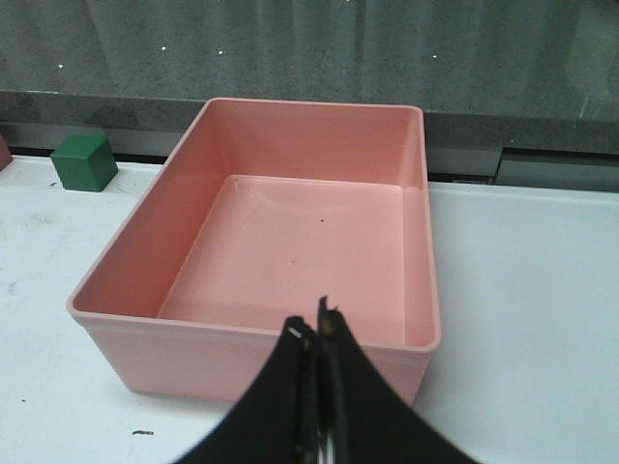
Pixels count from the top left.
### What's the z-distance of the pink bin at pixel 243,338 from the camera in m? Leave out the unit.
0.299

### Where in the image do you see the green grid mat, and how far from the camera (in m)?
Not visible.

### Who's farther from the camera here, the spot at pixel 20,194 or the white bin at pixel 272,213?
Not in view.

